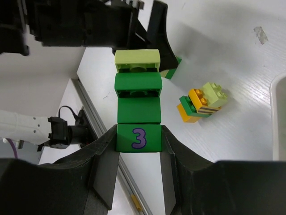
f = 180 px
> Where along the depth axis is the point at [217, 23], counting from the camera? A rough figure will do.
About 0.31 meters.
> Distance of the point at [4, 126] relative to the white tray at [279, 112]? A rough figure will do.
I'd say 0.50 meters.
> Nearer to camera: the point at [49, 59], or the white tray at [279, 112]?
It's the white tray at [279, 112].
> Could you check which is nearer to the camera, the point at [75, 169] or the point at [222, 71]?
The point at [75, 169] is the nearer one.
